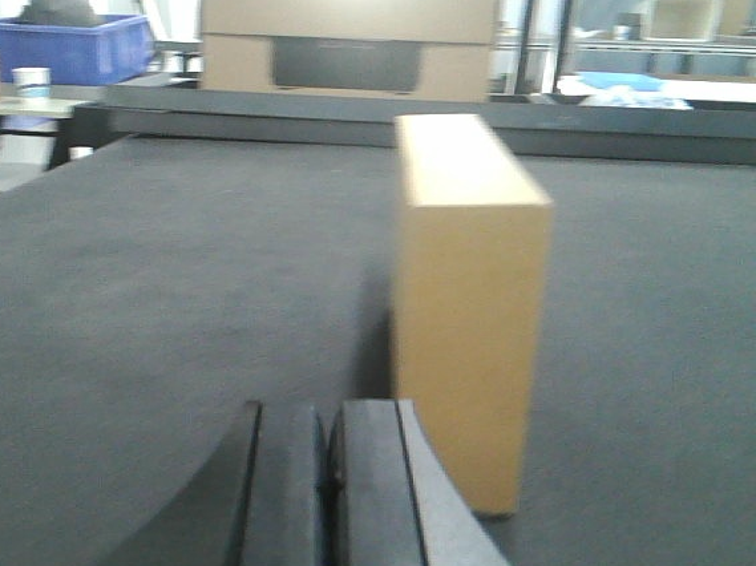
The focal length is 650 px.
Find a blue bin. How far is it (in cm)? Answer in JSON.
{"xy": [108, 53], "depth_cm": 172.0}
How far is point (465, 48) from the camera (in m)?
0.991
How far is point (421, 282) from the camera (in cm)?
26.2
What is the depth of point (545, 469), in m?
0.332
